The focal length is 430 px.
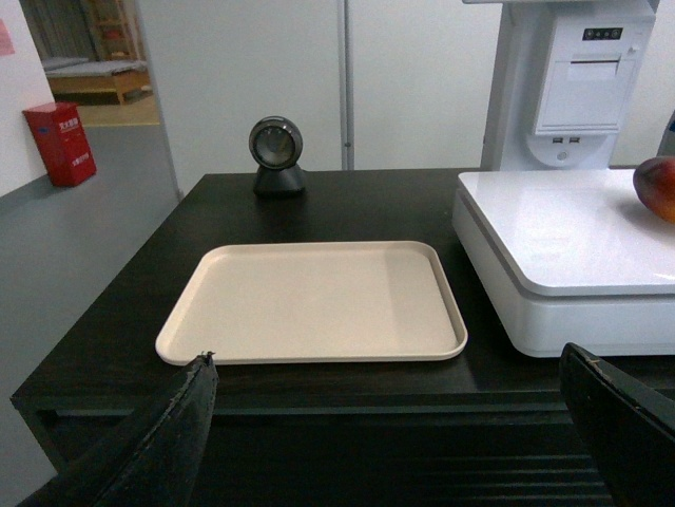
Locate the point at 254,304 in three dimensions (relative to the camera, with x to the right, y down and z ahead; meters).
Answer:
(-0.106, 0.048, 0.481)

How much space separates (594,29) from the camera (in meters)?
0.534

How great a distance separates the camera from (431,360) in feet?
1.302

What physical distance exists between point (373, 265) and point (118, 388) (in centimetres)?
31.2

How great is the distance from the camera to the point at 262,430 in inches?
14.91

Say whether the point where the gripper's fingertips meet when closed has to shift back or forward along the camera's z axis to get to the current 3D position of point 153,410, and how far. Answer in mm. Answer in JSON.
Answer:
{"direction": "back", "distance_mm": 23}

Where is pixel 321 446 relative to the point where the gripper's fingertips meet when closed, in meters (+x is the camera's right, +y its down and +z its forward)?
(-0.033, 0.145, 0.283)

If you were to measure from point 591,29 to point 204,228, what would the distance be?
1.973ft

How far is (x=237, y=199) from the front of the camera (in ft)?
2.486

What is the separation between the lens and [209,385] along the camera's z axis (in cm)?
10.0

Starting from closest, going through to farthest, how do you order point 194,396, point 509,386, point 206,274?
point 194,396 < point 509,386 < point 206,274

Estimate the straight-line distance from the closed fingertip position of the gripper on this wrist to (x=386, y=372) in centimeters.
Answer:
30.0

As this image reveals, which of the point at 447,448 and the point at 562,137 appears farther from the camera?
the point at 562,137

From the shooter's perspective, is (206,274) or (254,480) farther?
(206,274)

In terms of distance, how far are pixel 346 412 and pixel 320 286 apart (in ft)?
0.579

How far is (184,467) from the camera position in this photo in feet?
0.278

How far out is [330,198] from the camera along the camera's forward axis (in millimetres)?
753

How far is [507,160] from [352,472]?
507 mm

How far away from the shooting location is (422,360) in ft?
1.290

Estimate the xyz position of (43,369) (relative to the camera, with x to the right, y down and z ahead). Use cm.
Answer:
(-29.2, 10.3, 40.3)

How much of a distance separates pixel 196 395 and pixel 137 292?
478mm

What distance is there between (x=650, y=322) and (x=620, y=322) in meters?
0.025

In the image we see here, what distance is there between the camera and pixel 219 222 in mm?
679

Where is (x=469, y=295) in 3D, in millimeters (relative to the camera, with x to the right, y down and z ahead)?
(139, 37, 480)

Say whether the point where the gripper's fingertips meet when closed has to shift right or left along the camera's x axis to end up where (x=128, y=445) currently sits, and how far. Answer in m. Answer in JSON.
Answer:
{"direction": "left", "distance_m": 0.045}

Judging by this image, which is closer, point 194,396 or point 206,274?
point 194,396

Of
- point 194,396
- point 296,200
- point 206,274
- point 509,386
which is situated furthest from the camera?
point 296,200
